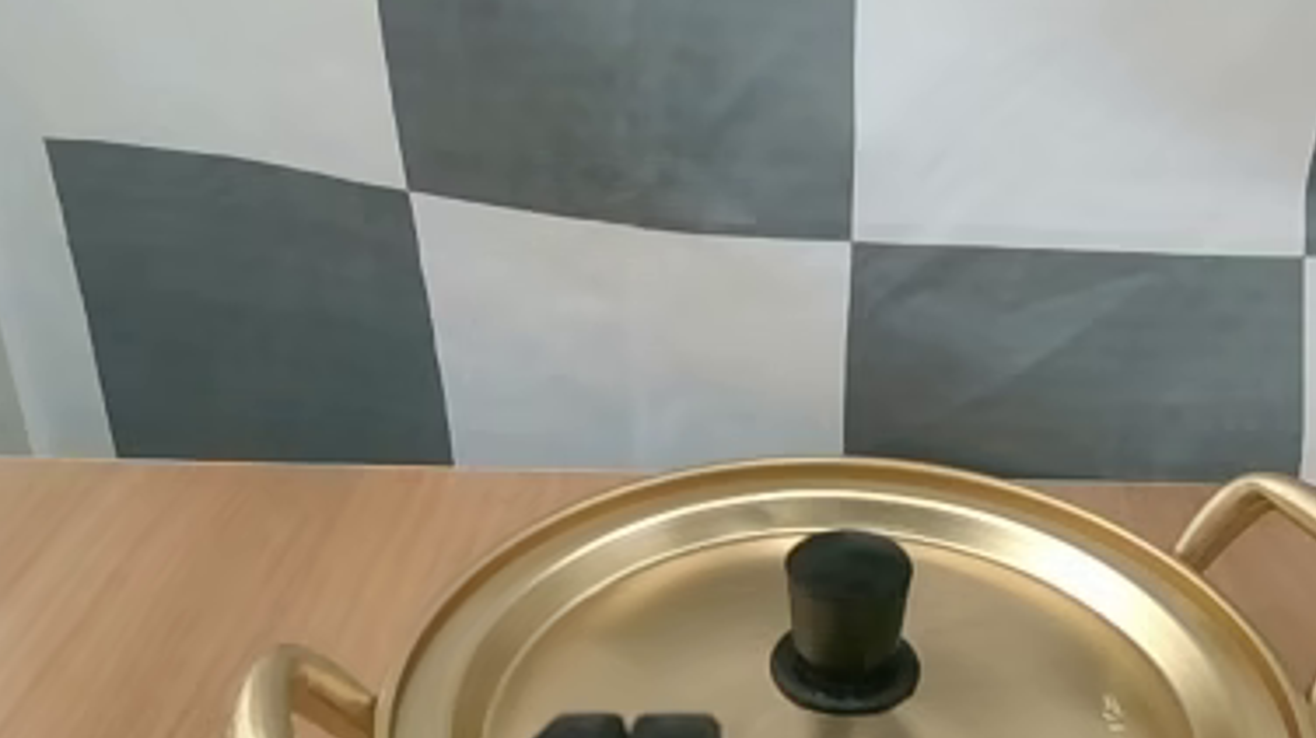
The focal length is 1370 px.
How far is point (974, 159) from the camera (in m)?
0.451
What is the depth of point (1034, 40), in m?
0.439
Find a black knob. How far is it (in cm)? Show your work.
Position in the image: (845, 659)
Opposite edges: (845, 533), (845, 715)
Size in pixels = 715 - 533 = 182 px
Physical size ≈ 3.3 cm
Distance = focal length × physical size / size in pixels = 1370 × 3.3 / 182 = 24.8 cm
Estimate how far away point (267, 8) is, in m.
0.453
